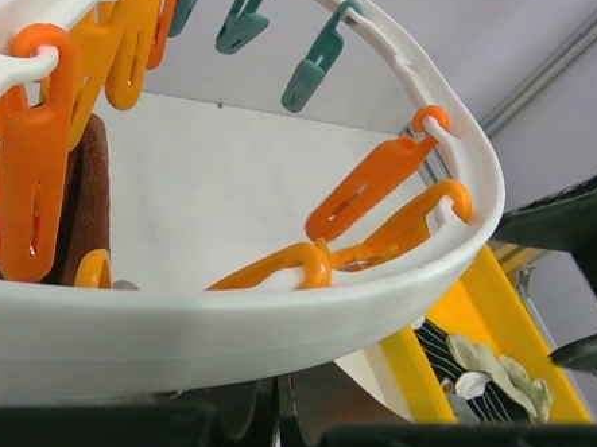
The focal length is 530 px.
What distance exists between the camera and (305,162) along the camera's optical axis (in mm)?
812

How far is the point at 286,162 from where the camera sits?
31.08 inches

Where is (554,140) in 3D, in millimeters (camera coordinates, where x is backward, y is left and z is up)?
(-944, -447, 144)

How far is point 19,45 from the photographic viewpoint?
10.7cm

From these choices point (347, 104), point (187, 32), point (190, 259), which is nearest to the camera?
point (190, 259)

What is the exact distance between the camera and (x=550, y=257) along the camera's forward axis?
92.2 centimetres

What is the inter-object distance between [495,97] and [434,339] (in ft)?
1.716

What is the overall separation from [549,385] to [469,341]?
0.126 m

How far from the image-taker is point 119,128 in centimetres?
66.6

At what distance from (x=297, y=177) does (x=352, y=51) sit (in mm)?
203

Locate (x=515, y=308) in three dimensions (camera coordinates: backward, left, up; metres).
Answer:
(-0.766, -0.312, -0.124)

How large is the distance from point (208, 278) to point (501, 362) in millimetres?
429

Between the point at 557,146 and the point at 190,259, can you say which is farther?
the point at 557,146

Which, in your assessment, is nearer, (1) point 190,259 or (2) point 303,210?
(1) point 190,259

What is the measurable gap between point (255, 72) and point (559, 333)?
65.7cm

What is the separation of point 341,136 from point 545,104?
379 mm

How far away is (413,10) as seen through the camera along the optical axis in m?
0.760

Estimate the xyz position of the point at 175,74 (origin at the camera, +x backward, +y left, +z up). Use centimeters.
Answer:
(-72.4, 16.9, 20.4)

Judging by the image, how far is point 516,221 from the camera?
206 millimetres

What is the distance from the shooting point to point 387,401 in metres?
0.614

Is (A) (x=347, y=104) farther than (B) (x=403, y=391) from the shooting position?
Yes

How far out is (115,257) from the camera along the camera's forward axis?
0.553 m

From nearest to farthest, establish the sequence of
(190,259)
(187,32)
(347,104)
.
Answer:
(190,259)
(187,32)
(347,104)
